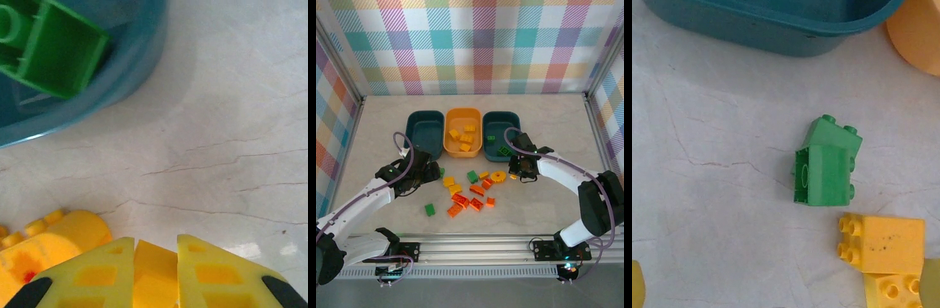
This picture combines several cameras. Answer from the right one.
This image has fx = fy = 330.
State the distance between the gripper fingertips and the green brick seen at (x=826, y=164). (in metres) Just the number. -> 0.087
